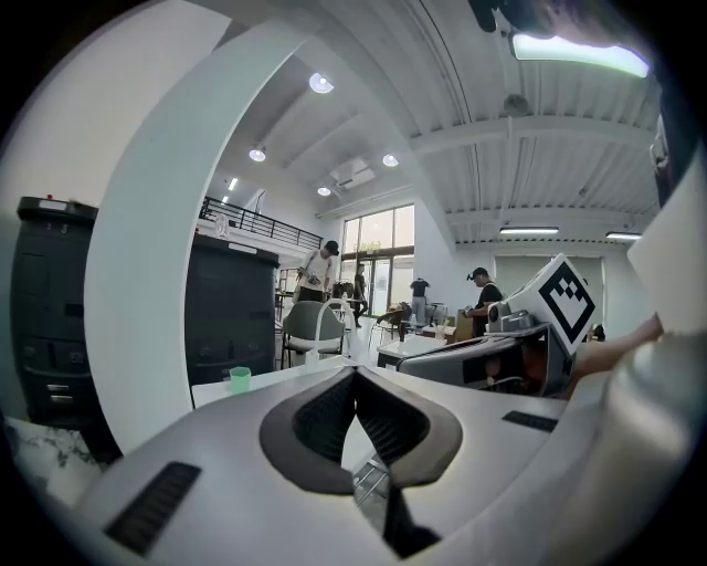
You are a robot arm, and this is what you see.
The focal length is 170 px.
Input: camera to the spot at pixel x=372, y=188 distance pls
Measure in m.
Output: 5.551 meters
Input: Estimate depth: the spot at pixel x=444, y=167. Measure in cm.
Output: 177.8 centimeters
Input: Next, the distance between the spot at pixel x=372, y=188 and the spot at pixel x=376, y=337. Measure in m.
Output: 5.080 meters
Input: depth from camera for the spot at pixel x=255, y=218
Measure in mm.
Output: 5377 millimeters
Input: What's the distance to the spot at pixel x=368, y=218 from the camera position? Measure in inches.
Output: 252.5 inches
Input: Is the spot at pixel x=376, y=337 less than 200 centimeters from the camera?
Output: No
